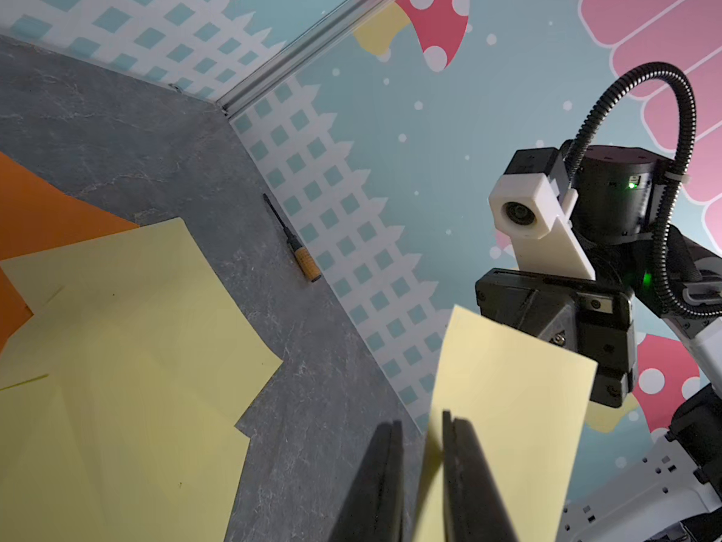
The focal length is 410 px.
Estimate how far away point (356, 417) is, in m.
0.56
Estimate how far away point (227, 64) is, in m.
0.69
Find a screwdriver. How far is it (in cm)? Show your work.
Location: (299, 250)
Opposite edges: (263, 193), (316, 280)
Size in pixels = sqrt((316 - 263)^2 + (280 - 193)^2) = 102 px
True size ≈ 16.4 cm
Depth = focal length * true size / size in pixels = 410 * 16.4 / 102 = 65.9 cm
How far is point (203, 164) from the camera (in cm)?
56.2
